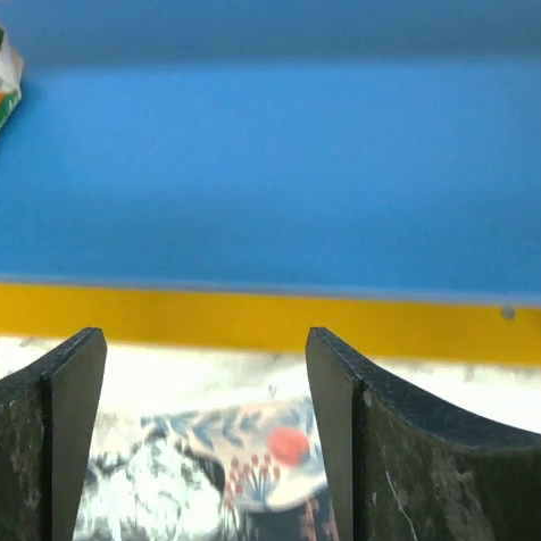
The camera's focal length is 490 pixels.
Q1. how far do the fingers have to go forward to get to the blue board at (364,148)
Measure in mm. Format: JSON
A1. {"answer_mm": 129}

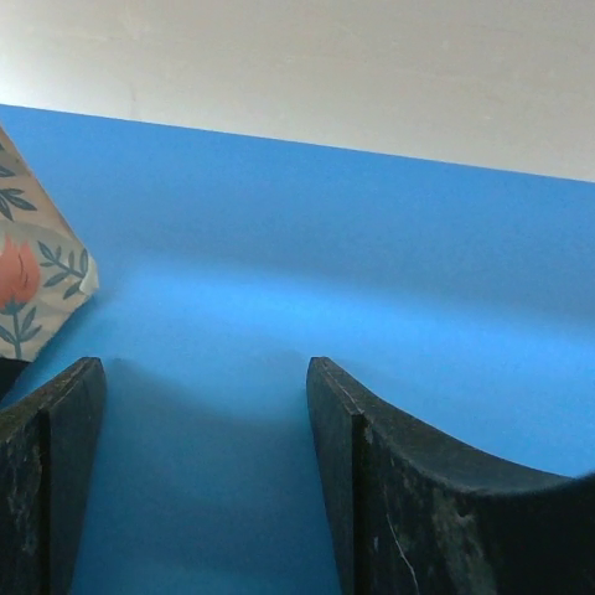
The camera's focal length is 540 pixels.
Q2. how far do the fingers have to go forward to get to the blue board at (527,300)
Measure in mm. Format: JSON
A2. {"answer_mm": 28}

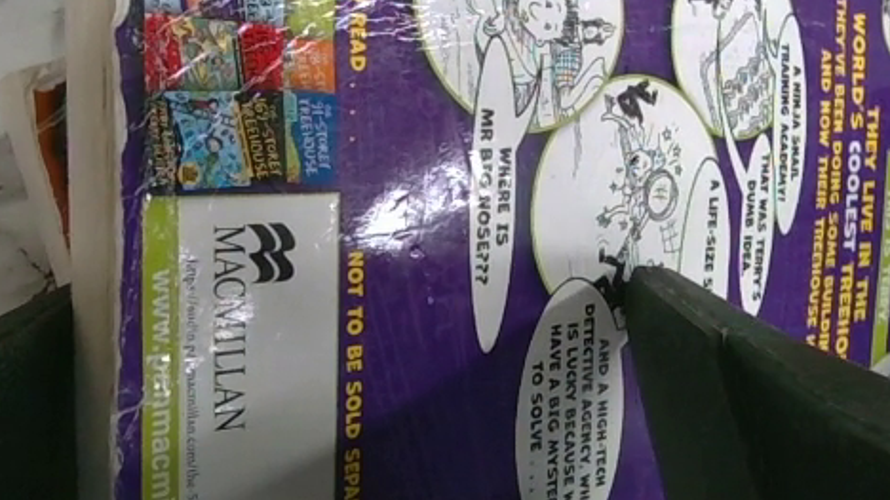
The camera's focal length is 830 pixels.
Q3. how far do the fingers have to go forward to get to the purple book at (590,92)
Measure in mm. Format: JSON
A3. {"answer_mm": 20}

